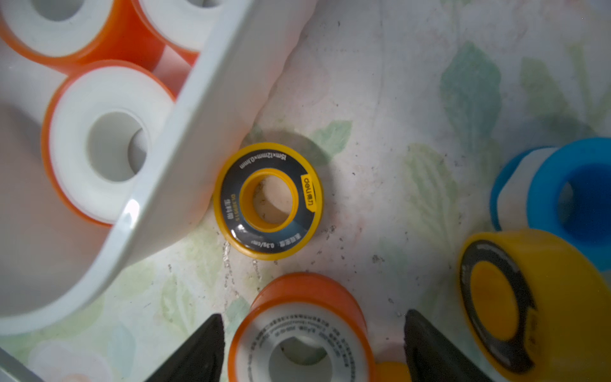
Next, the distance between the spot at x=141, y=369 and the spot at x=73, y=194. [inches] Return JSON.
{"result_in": 4.3}
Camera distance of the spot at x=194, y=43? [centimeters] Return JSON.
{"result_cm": 9.5}
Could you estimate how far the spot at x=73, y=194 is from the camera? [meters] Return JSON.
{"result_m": 0.100}
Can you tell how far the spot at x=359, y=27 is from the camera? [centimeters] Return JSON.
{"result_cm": 11.6}
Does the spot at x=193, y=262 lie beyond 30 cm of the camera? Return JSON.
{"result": false}
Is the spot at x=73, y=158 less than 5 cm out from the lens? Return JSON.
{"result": false}
